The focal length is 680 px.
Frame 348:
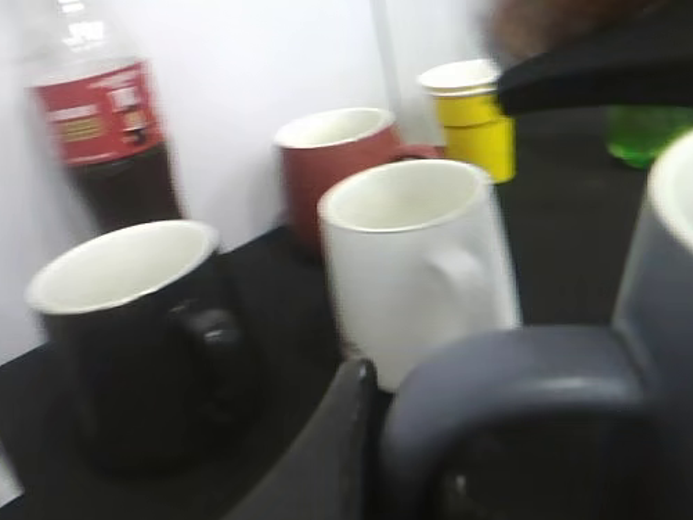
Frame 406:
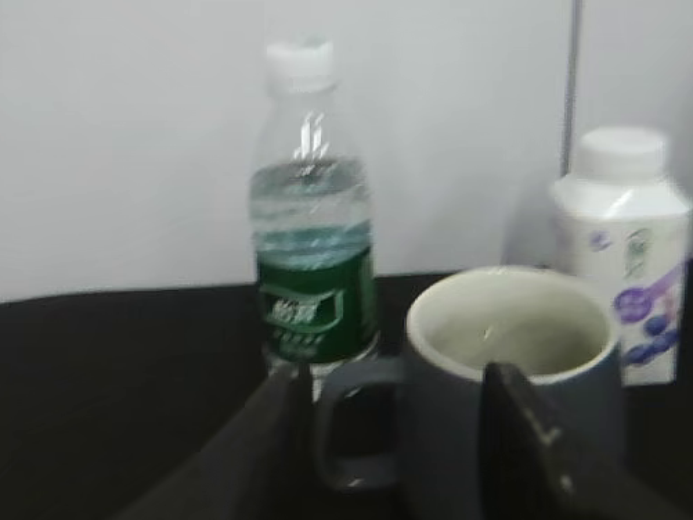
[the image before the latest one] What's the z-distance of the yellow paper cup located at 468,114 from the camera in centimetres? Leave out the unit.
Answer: 50.5
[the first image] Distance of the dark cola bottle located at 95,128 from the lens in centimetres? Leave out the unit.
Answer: 36.3
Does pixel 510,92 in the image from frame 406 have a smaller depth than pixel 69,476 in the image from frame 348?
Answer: No
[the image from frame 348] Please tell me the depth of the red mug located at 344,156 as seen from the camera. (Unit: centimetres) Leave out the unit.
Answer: 42.4
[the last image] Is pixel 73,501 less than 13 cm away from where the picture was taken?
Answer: No
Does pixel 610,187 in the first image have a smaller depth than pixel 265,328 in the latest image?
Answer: No
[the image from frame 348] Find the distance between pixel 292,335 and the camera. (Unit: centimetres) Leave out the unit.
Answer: 38.3
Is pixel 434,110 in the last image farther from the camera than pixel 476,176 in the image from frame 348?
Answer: Yes
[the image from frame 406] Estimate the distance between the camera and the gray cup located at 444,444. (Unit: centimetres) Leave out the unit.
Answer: 23.8
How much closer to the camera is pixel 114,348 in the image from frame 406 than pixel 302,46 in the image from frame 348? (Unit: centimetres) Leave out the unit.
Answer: 10.7
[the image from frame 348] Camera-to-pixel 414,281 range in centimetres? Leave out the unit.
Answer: 29.1
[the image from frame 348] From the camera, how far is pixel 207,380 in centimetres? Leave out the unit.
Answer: 29.3
